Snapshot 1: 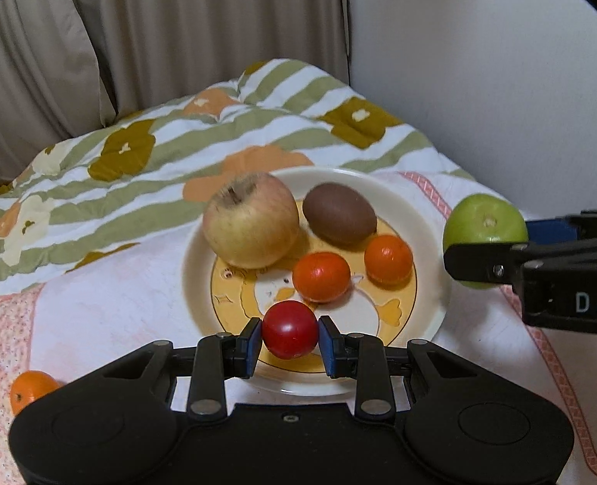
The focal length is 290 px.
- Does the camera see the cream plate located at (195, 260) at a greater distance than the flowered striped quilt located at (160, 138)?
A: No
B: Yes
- A
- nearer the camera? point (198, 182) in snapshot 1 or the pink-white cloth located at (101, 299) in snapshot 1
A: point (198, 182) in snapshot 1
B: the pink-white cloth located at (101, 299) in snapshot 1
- B
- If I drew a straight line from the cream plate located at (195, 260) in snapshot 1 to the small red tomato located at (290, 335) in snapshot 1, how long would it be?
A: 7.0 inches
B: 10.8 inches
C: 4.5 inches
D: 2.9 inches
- C
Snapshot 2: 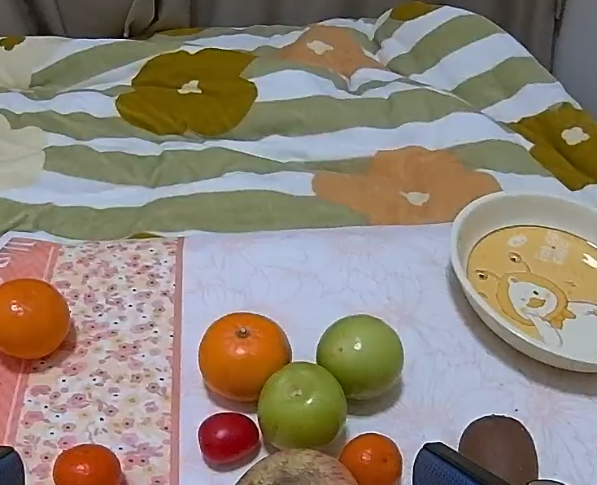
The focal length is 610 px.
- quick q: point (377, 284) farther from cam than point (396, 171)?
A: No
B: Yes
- A
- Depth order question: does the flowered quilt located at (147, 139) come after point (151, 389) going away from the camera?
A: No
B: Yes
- B
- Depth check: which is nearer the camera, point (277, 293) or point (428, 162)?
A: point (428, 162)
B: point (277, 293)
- B
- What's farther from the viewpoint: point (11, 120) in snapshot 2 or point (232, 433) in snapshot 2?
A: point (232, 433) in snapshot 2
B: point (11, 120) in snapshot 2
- B
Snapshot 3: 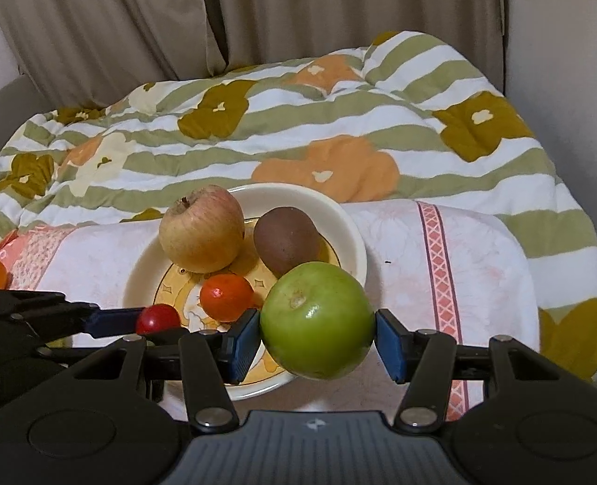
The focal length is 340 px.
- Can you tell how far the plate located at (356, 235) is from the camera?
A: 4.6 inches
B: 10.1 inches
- B
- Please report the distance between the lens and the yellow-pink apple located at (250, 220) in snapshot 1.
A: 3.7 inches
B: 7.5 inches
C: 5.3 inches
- B
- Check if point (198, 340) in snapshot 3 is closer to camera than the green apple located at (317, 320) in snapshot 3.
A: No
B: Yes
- B
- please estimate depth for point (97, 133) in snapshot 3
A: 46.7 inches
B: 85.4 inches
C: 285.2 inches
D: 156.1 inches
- A
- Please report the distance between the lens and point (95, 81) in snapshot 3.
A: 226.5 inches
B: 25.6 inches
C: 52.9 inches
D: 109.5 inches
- C
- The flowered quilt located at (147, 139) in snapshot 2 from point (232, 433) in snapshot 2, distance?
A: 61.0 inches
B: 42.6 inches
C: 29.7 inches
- C
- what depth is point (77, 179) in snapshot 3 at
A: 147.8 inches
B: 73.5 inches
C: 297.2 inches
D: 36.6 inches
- D
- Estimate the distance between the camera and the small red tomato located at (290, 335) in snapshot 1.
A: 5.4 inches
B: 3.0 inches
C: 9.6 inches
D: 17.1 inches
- A
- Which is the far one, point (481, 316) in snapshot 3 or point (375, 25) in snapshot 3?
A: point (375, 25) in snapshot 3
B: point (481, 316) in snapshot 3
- A
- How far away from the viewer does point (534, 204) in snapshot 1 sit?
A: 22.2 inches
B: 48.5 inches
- A
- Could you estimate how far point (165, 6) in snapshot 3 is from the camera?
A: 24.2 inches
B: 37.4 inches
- B
